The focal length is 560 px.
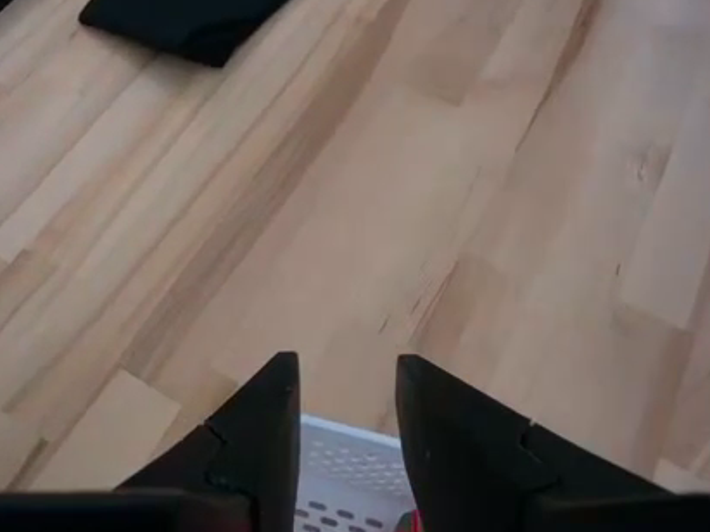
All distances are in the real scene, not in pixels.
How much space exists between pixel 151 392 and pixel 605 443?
0.799 ft

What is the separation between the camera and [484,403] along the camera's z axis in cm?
8.5

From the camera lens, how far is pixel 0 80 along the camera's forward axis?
37.4cm

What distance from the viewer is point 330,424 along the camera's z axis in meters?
0.207

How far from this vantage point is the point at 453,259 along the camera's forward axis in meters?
0.348

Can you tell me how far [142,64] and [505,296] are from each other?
0.296m

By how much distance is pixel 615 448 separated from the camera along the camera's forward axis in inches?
12.05

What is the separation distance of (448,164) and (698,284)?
16.7 centimetres

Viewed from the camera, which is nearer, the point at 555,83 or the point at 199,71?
the point at 199,71

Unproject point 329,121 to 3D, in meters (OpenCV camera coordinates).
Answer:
(-0.019, -0.099, 0.388)

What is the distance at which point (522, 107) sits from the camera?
411 mm

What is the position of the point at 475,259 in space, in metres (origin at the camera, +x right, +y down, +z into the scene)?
(0.072, -0.003, 0.350)

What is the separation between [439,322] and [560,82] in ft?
0.714

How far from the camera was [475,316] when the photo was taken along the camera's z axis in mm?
332

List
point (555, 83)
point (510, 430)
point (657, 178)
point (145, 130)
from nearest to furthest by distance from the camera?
point (510, 430) → point (145, 130) → point (657, 178) → point (555, 83)

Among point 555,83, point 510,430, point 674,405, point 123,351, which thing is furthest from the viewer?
point 555,83

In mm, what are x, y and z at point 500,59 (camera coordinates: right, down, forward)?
(106, -153, 432)

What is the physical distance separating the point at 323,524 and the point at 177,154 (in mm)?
243

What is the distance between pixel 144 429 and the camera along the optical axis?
0.918ft

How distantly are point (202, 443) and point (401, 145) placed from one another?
1.106ft

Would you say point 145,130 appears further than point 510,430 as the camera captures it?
Yes

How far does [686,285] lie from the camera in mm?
358

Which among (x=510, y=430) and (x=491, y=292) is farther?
(x=491, y=292)
